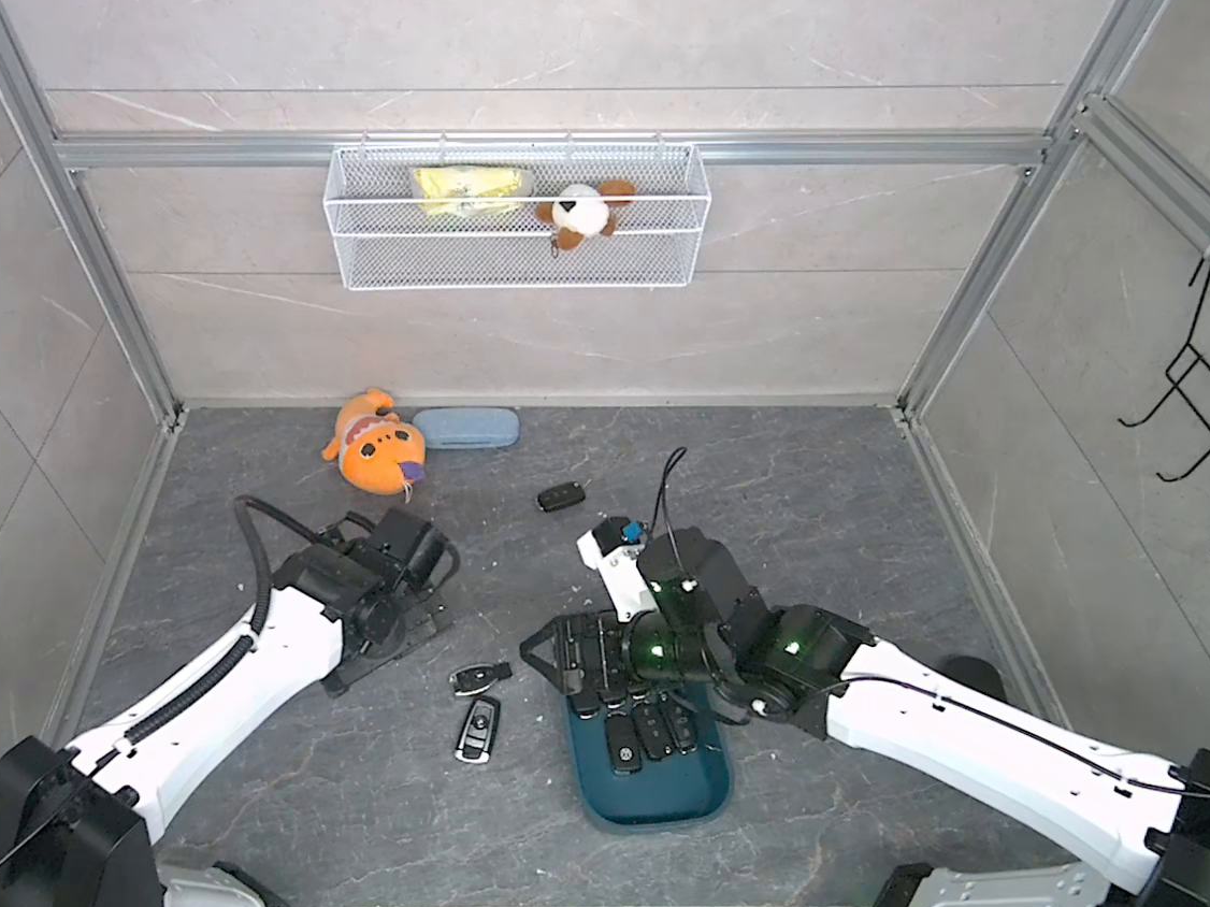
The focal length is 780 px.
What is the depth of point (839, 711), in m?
0.523
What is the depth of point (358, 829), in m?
0.834
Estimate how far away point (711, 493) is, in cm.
112.4
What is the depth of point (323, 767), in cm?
87.7
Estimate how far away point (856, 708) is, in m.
0.512
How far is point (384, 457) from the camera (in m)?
1.064
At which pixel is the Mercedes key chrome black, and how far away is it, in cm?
(474, 678), 92.9 cm
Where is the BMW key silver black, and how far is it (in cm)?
(479, 724), 88.6 cm
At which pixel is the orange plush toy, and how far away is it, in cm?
(379, 451), 106.2 cm
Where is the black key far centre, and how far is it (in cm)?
(567, 494), 110.5 cm
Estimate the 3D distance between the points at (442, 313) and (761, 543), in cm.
55.8
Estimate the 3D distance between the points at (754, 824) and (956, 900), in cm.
24.9
